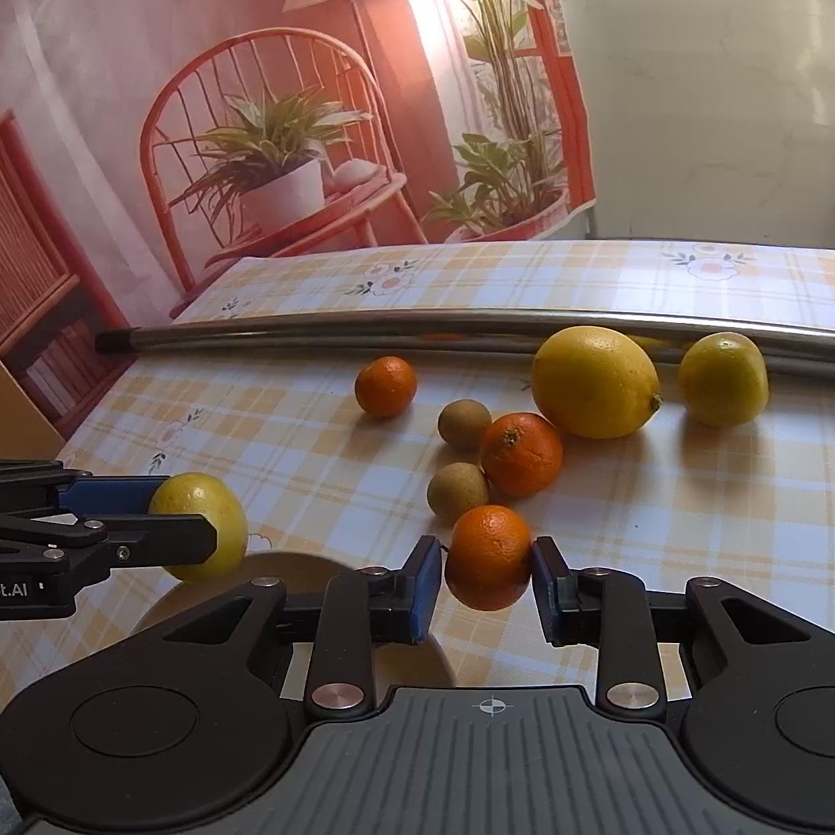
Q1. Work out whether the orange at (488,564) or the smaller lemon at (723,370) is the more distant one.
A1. smaller lemon

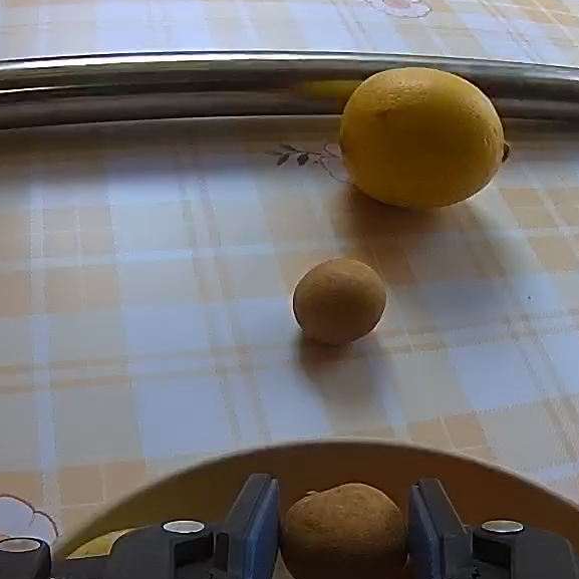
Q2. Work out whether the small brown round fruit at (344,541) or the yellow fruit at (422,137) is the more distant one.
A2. yellow fruit

